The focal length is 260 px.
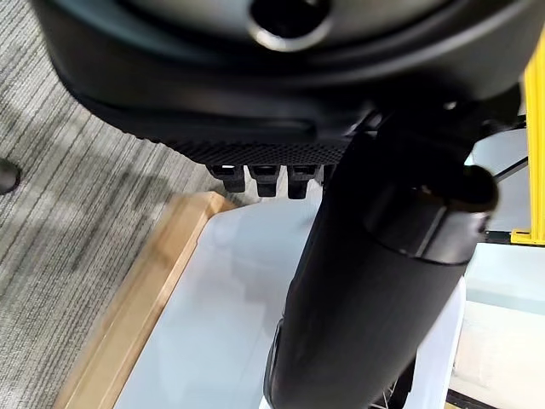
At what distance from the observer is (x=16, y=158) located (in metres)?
0.403

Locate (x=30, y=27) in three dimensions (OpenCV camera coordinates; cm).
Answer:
(-40.5, -30.1, 39.6)

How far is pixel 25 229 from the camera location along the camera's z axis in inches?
16.40

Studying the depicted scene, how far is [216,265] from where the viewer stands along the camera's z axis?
33.8 centimetres

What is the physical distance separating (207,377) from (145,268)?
0.277 metres

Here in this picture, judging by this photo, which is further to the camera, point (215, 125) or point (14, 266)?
point (14, 266)

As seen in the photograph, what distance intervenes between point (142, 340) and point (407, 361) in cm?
41.0

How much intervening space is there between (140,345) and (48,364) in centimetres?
22.9

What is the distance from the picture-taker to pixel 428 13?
4.0 cm

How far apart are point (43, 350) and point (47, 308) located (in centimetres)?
7.3

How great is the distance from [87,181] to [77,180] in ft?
0.044

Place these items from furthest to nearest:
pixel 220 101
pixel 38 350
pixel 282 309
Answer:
pixel 38 350
pixel 282 309
pixel 220 101

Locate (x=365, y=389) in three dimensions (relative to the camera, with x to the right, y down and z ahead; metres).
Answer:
(0.023, 0.049, 0.074)

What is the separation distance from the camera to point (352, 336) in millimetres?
66

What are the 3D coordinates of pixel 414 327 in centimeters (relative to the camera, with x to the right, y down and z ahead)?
(3.2, 2.7, 6.4)

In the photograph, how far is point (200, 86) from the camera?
2.06 inches

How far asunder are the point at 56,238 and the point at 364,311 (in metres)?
0.560

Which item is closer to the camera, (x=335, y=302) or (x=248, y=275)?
(x=335, y=302)

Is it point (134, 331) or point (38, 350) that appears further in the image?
point (38, 350)

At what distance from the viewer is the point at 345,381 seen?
72 millimetres

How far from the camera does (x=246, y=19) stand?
0.043m

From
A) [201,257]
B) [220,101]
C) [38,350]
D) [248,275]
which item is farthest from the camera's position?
[38,350]

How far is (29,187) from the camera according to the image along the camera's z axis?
41.6 cm
